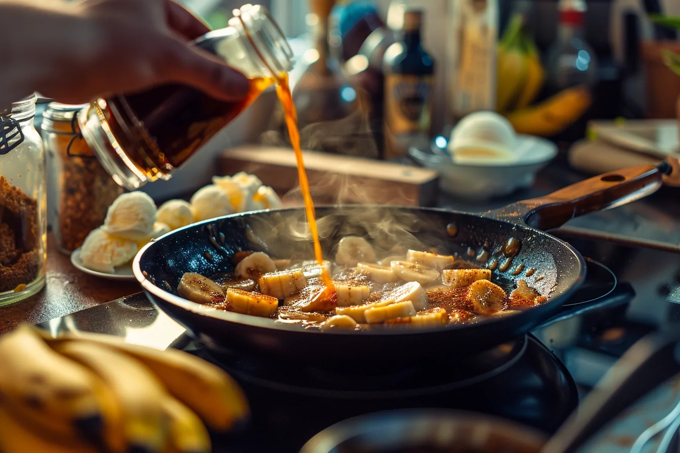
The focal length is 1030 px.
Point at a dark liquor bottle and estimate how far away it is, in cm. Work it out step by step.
Location: (407, 87)
Opposite edges: (401, 154), (413, 9)
Span in pixels = √((413 - 401)² + (154 - 9)²) = 145 px
Real span ≈ 16.2 cm
Distance = focal length × real span / span in pixels = 1030 × 16.2 / 145 = 115.1 cm
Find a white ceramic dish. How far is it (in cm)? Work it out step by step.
Location: (487, 170)
Opposite edges: (415, 161), (555, 155)
Span in pixels = √((555 - 415)² + (161 - 155)²) = 140 px
Real span ≈ 13.8 cm
Distance = focal length × real span / span in pixels = 1030 × 13.8 / 140 = 101.5 cm
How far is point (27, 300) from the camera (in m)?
0.729
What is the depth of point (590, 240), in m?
0.861
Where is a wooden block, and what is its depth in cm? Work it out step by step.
Location: (335, 176)
Opposite edges: (219, 160), (435, 190)
Span in pixels = √((435 - 219)² + (190 - 160)²) = 218 px
Real span ≈ 21.2 cm
Distance = focal length × real span / span in pixels = 1030 × 21.2 / 218 = 100.2 cm
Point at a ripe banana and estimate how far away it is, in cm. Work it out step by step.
Location: (183, 379)
Opposite edges: (47, 338), (248, 412)
Span in pixels = √((248 - 47)² + (412 - 338)²) = 214 px
Real span ≈ 11.1 cm
Distance = focal length × real span / span in pixels = 1030 × 11.1 / 214 = 53.4 cm
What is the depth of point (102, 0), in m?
0.589
